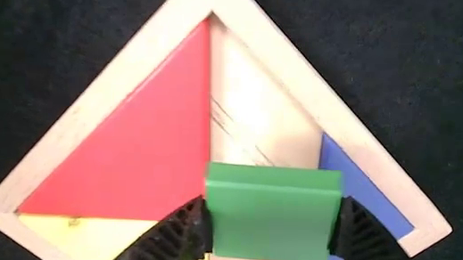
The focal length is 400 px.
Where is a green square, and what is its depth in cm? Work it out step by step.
Pixel: (274, 214)
Opposite edges: (208, 210), (336, 219)
Size in the image = sqrt((336 - 208)**2 + (219 - 210)**2) = 128 px
True size ~ 3.8 cm
Distance = focal length * true size / size in the image = 400 * 3.8 / 128 = 11.9 cm
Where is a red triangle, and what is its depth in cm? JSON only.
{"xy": [139, 166], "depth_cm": 13.9}
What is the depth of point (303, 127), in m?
0.14
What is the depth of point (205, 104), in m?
0.13
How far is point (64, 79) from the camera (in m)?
0.13
